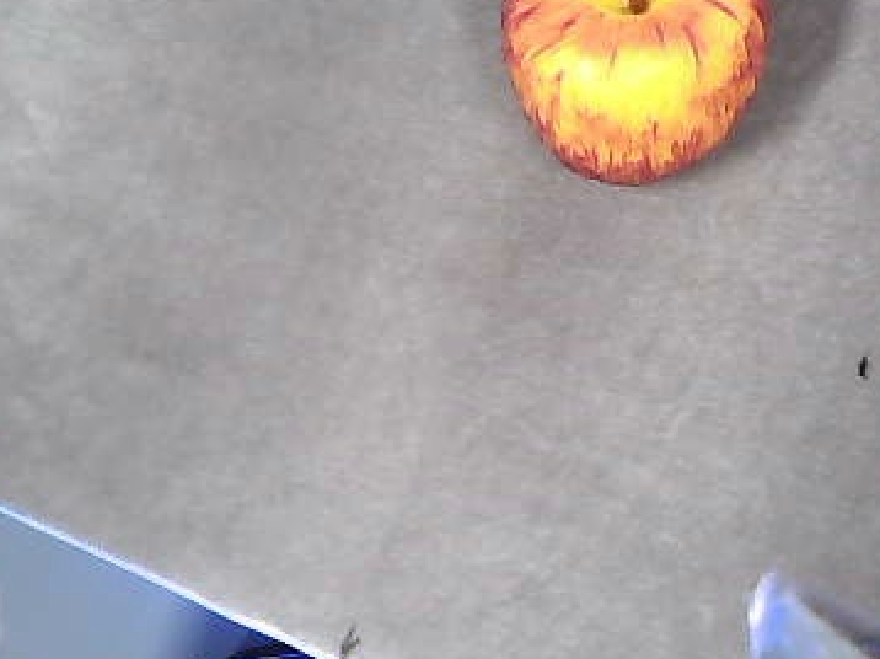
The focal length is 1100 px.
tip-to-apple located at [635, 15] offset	right by 64 millimetres, then up by 60 millimetres, then forward by 181 millimetres
